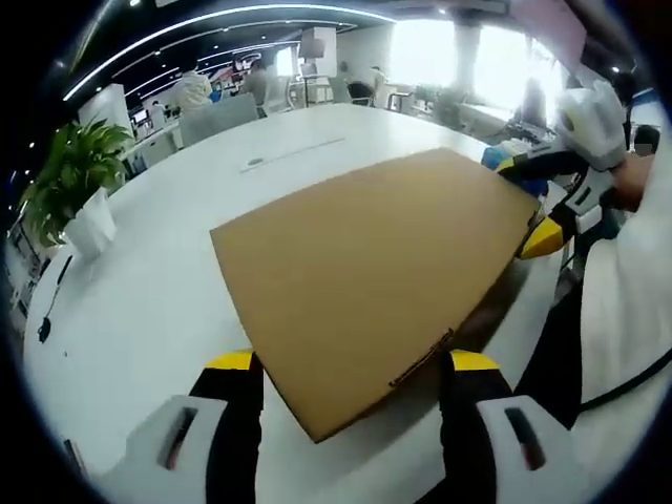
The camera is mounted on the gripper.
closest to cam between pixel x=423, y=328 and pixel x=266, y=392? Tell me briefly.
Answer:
Going with pixel x=423, y=328.
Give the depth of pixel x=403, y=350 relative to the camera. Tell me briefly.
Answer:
It's roughly 3.6 in from the lens.
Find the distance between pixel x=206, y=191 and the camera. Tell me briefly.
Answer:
Looks like 15.1 in.
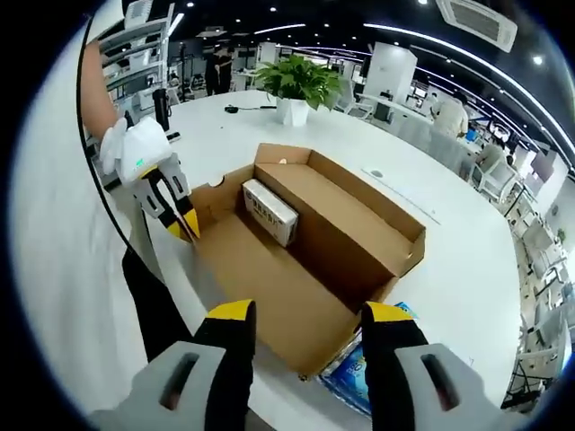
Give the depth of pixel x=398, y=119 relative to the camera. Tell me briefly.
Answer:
It's roughly 94.0 in from the lens.
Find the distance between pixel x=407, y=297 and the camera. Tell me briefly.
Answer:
Looks like 10.7 in.
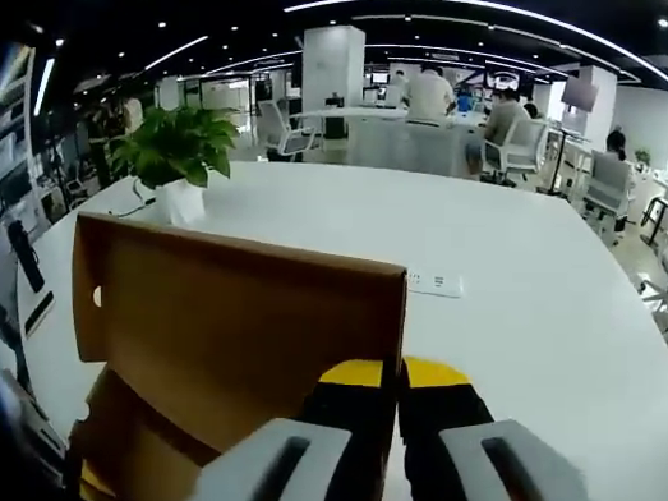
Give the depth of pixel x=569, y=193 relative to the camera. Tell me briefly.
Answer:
It's roughly 95.7 in from the lens.
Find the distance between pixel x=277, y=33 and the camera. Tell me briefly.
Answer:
Looks like 167.3 in.
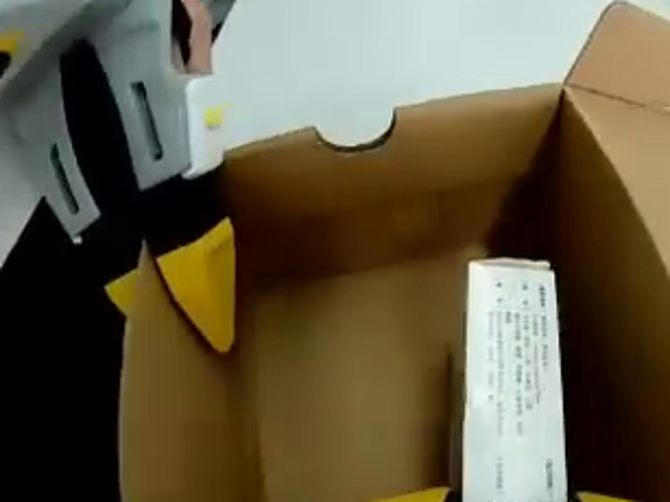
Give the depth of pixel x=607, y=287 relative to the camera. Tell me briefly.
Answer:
It's roughly 5.1 in from the lens.
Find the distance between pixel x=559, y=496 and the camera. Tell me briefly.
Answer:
Looks like 3.7 in.
